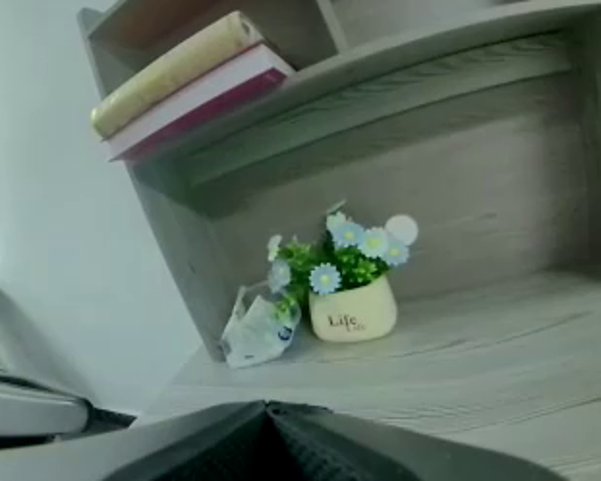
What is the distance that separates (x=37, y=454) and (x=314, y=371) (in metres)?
0.353

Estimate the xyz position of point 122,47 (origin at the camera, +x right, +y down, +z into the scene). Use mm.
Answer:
(-279, -322, 375)

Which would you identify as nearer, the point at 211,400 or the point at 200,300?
the point at 211,400

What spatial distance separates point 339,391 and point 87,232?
0.725 m

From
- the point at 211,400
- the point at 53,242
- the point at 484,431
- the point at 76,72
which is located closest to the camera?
the point at 484,431

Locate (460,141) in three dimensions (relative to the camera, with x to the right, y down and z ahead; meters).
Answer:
(0.225, -0.138, 0.380)

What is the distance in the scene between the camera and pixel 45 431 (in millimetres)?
122

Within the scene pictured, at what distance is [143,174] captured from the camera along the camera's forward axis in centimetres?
38.2

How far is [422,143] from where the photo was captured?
1.291 feet

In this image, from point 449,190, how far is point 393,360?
0.249 metres

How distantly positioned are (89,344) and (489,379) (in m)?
1.102

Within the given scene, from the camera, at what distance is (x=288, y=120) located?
1.357 ft

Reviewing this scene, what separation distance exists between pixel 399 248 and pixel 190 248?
12.32 inches

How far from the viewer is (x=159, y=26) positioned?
37.6 cm

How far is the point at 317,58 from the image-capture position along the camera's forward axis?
0.387m

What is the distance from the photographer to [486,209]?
39.7 cm

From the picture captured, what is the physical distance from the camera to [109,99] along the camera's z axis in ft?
0.960

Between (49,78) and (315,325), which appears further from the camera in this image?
(49,78)

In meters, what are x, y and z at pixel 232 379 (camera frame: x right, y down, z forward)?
(-0.095, 0.202, 0.386)

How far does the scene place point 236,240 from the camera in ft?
1.680

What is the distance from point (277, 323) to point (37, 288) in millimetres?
1010

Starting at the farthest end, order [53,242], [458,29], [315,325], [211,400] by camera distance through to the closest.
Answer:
[53,242] → [315,325] → [211,400] → [458,29]
